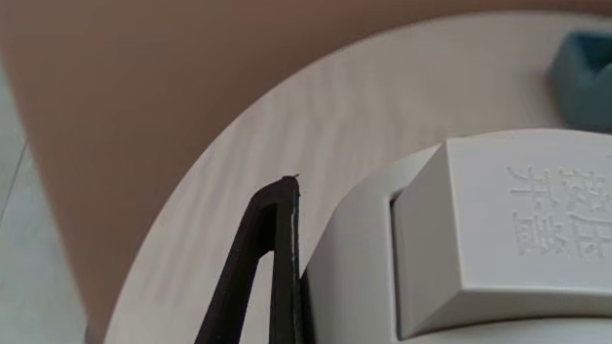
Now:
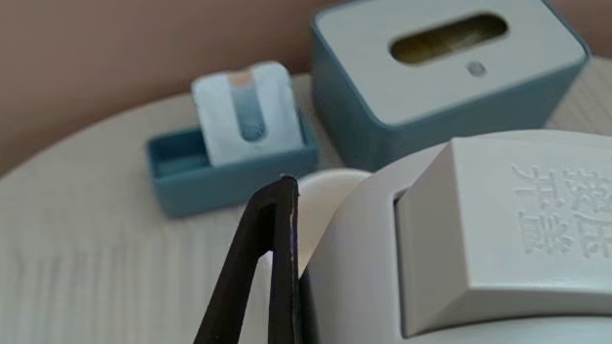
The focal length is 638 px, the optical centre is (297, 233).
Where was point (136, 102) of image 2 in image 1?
[507, 7]
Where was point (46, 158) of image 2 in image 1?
[419, 30]
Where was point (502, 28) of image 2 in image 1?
out of view
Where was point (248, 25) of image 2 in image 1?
out of view
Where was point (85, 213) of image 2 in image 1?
[468, 95]
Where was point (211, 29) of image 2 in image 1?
out of view
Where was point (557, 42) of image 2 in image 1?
out of view
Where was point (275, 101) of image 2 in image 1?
out of view
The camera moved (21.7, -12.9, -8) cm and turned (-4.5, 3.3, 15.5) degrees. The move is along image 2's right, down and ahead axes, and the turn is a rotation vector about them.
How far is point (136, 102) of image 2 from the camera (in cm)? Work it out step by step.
In image 1: (507, 7)
Lens distortion: small
With the camera's turn undone = (507, 7) rotated by (4.5, -3.3, -15.5) degrees = (398, -91)
Shift in x = 398 - 136 = 262 px
Pixels from centre = 398 - 297 = 101 px
Depth = (focal length * move right - pixels from centre * move ahead) / shift = (638 * 21.7 - 101 * (-8)) / 262 = (13844.6 - (-808)) / 262 = 14652.6 / 262 = 55.9 cm
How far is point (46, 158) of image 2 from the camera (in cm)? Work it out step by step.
In image 1: (419, 30)
Lens distortion: small
With the camera's turn undone = (419, 30) rotated by (4.5, -3.3, -15.5) degrees = (318, -46)
Shift in x = 318 - 46 = 272 px
Pixels from centre = 318 - 297 = 21 px
Depth = (focal length * move right - pixels from centre * move ahead) / shift = (638 * 21.7 - 21 * (-8)) / 272 = (13844.6 - (-168)) / 272 = 14012.6 / 272 = 51.5 cm
